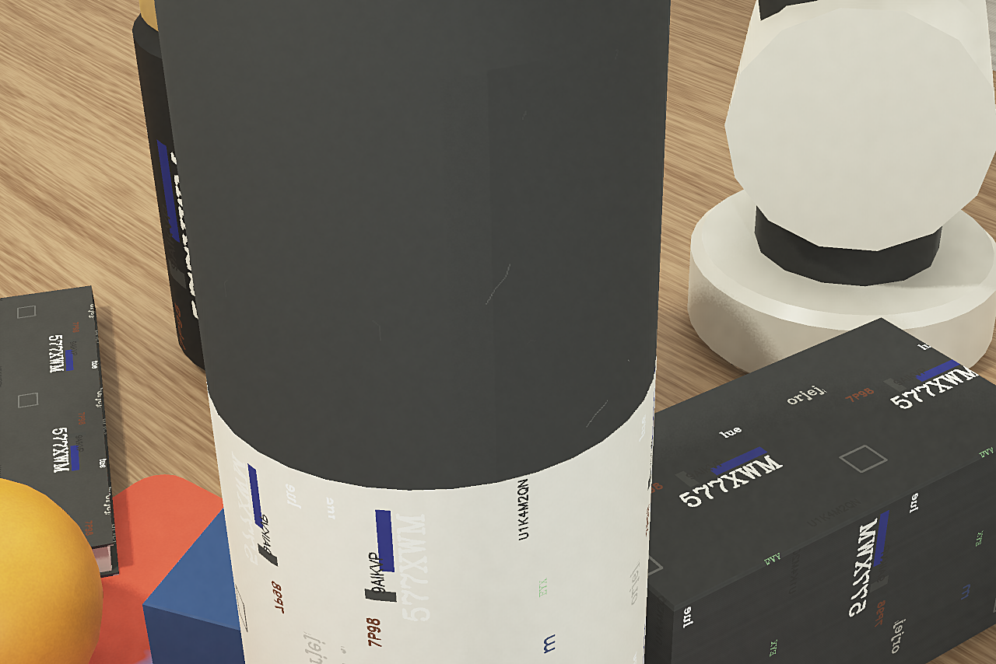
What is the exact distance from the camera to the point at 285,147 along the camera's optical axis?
0.819ft

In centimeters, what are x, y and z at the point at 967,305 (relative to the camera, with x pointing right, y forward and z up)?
(16.5, 56.6, 0.9)

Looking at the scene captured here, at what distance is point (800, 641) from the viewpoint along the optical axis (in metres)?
0.415

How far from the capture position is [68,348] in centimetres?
58.5

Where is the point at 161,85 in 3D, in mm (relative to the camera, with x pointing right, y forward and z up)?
(-111, 530, 81)

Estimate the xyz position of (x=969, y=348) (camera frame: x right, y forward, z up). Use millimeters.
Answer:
(169, 577, -6)

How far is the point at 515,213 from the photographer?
0.255m

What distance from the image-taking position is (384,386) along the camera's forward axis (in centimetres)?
26.9

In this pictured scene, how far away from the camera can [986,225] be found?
2.240 feet

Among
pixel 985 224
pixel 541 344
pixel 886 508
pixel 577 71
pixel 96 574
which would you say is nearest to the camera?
pixel 577 71

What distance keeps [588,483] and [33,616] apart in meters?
0.185

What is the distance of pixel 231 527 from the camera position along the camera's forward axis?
31.7 cm

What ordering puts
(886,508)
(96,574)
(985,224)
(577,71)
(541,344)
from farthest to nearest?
(985,224), (96,574), (886,508), (541,344), (577,71)

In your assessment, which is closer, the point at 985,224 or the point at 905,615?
the point at 905,615

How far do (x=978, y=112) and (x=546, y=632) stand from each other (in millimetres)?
285

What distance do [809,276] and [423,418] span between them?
1.091 ft

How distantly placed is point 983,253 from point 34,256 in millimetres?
381

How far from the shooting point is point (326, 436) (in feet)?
0.912

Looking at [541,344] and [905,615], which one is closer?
[541,344]

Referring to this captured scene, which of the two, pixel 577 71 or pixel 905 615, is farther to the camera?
pixel 905 615

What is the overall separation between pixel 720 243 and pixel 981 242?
0.317 ft

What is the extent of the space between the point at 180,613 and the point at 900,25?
28.3cm

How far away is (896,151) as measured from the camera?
529mm
